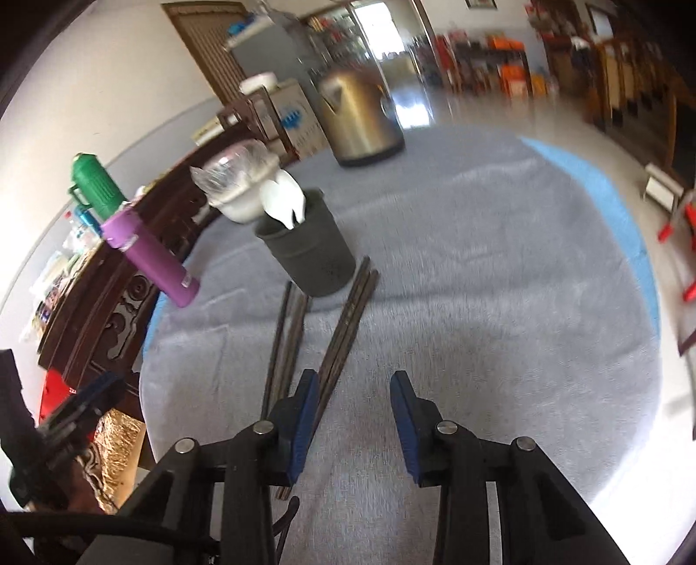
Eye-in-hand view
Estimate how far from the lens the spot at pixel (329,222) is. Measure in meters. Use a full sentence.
Relative to the camera, the spot at pixel (329,222) sits at a depth of 0.264m.
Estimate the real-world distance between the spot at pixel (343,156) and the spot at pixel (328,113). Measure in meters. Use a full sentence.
The estimated distance from the spot at pixel (328,113) to the spot at pixel (343,156) is 0.099m.
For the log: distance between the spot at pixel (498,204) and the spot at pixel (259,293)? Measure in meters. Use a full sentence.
Measured in 3D, the distance from the spot at pixel (498,204) to the spot at pixel (259,293) is 0.346m.
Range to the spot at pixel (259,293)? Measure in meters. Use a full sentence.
The spot at pixel (259,293) sits 0.357m from the camera.
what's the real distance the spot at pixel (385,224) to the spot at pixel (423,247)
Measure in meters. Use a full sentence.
The distance separating the spot at pixel (385,224) and the spot at pixel (423,247) is roughly 0.076m.
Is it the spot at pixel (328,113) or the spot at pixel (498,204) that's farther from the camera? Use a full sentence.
Between the spot at pixel (328,113) and the spot at pixel (498,204), the object deeper in the scene is the spot at pixel (328,113).
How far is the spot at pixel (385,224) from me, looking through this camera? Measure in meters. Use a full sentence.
Relative to the camera, the spot at pixel (385,224) sits at a depth of 0.346m.
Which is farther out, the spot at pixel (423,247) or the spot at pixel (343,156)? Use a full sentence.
Of the spot at pixel (423,247) and the spot at pixel (343,156), the more distant from the viewpoint is the spot at pixel (343,156).
